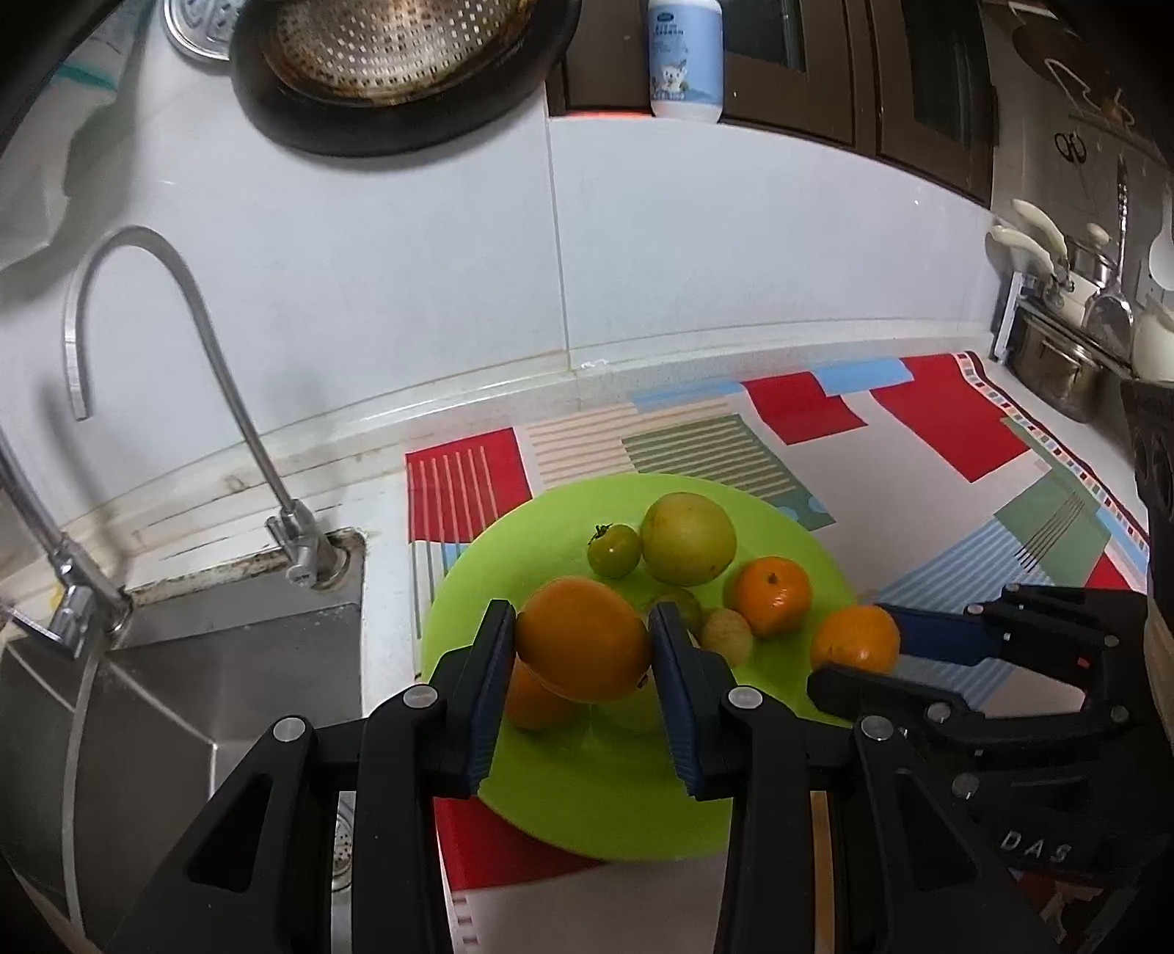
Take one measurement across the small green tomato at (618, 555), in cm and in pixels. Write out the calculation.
Real span ≈ 2.8 cm
Endpoints: (597, 534), (633, 570)
Apparent span = √((633 - 597)² + (570 - 534)²) = 51 px
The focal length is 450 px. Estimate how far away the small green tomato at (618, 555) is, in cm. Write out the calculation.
Distance from the camera = focal length · real span / apparent span = 450 · 2.8 / 51 = 24.7 cm
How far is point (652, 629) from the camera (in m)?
0.114
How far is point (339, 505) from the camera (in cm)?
32.5
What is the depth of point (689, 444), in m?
0.339
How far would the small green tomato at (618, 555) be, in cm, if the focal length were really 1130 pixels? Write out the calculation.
Distance from the camera = focal length · real span / apparent span = 1130 · 2.8 / 51 = 62.0 cm
